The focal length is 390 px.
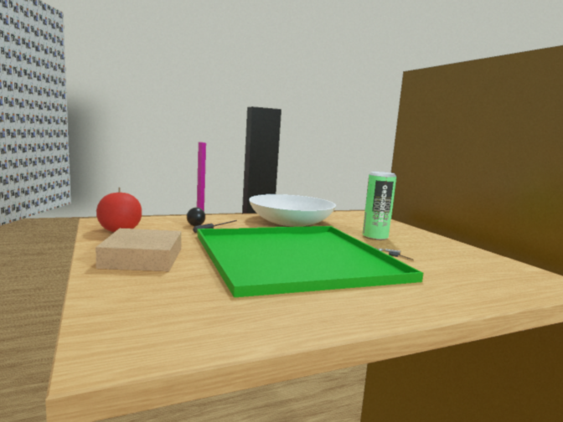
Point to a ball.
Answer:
[196,216]

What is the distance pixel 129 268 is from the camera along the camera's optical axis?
53.8 cm

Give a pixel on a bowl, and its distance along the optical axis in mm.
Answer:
[291, 215], 810 mm

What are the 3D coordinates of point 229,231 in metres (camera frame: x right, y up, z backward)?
(-0.100, -0.040, -0.751)

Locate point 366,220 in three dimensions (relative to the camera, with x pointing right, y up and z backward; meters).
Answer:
(0.171, -0.020, -0.802)

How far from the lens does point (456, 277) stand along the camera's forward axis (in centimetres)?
61.0

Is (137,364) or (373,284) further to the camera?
(373,284)

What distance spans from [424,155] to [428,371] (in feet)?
1.829

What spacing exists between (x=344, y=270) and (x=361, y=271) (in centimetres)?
2.5

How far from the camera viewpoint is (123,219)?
2.263 ft

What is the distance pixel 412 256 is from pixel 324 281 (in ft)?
0.838

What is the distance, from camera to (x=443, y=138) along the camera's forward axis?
96.9 cm

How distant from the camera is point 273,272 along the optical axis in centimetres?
56.4

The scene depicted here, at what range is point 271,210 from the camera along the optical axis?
2.679 feet

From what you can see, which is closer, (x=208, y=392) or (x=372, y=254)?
(x=208, y=392)

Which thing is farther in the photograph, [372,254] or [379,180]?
[379,180]

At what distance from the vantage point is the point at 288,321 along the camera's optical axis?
426 mm

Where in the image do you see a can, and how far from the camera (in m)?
(379, 205), 0.781 m

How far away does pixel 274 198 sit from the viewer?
98.1 cm

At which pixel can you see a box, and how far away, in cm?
(139,249), 53.4 cm

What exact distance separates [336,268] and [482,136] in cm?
51.2
